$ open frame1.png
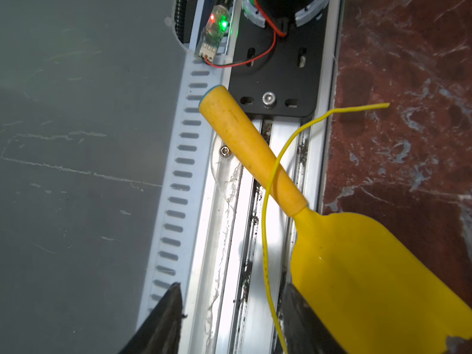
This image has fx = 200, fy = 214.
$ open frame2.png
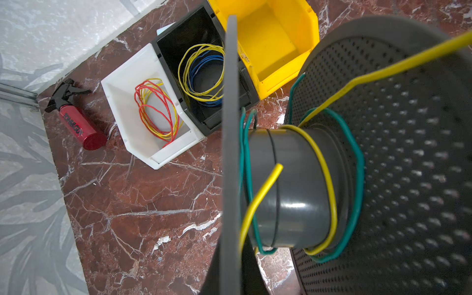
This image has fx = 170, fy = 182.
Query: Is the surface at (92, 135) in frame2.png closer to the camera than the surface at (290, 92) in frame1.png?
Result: No
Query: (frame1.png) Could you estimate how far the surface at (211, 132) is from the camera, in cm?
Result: 17.2 cm
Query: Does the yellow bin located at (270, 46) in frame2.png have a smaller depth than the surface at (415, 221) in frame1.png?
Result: No
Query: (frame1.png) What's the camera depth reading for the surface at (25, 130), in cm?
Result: 21.6 cm
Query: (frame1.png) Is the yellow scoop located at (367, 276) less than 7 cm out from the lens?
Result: No
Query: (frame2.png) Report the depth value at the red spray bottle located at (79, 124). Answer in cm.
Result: 36.3 cm
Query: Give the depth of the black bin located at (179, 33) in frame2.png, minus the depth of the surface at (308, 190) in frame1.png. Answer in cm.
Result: 15.0 cm
